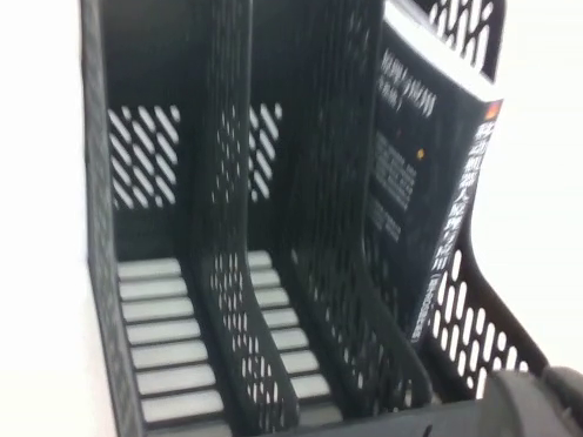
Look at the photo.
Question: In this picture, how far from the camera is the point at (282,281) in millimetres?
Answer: ~612 mm

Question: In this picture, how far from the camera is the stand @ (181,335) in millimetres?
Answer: ~548 mm

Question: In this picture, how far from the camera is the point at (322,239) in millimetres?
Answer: ~551 mm

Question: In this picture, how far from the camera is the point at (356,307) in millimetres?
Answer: ~511 mm

